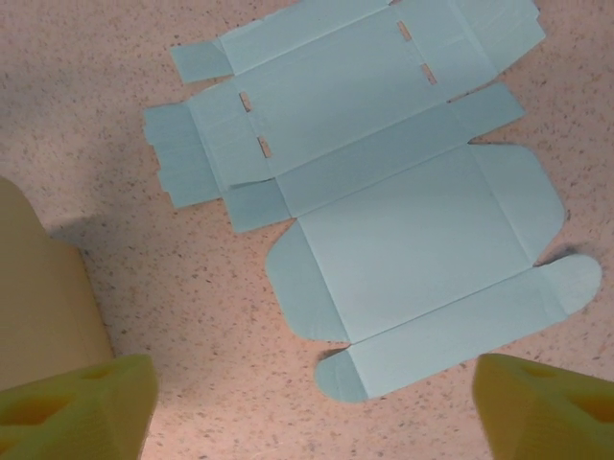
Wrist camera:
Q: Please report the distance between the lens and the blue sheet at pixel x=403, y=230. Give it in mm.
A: around 279 mm
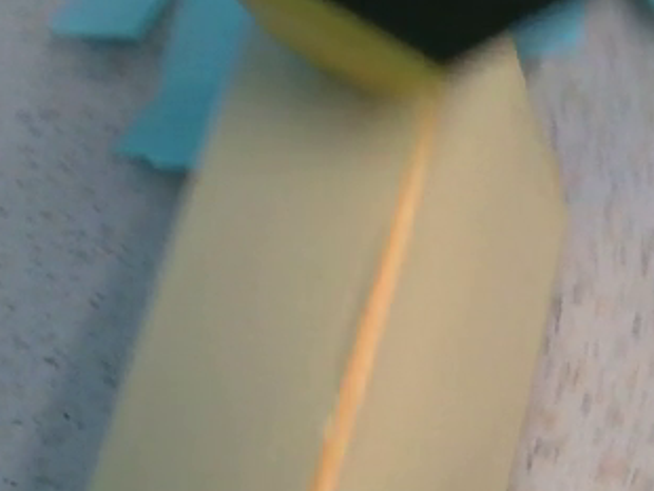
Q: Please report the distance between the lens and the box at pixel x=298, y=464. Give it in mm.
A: around 114 mm
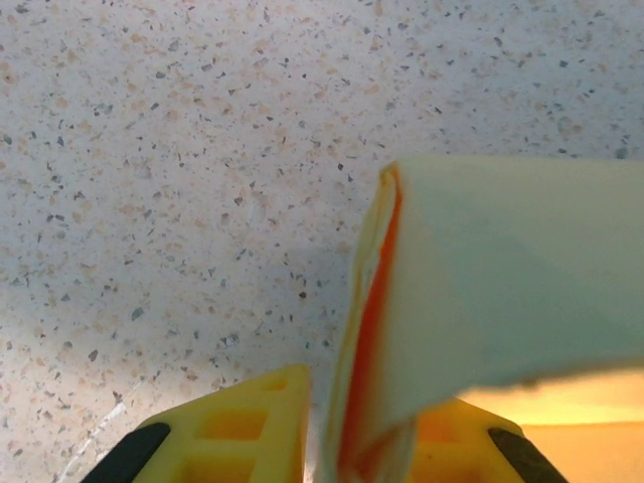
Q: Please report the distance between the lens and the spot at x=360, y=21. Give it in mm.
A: around 141 mm
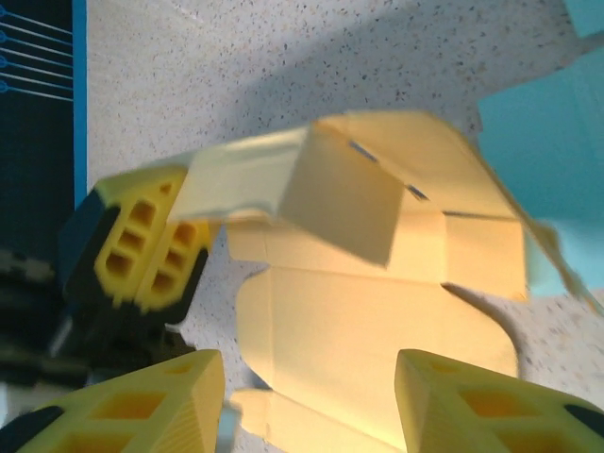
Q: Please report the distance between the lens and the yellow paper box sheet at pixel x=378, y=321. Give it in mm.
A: around 229 mm
